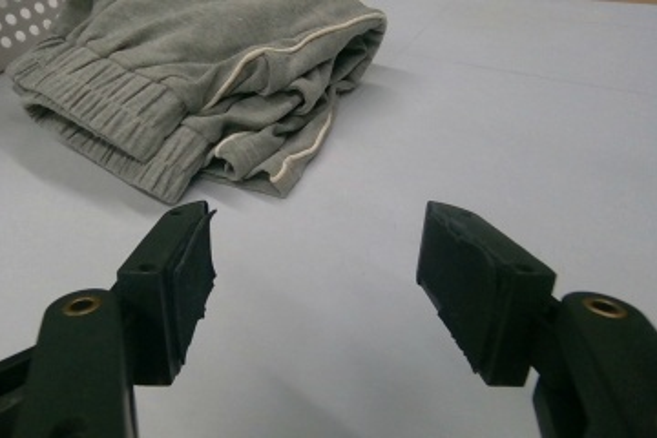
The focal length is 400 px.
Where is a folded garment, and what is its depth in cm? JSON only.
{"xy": [208, 83], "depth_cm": 24.0}
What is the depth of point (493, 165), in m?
0.219
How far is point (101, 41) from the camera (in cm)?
26.4
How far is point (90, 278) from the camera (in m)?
0.195
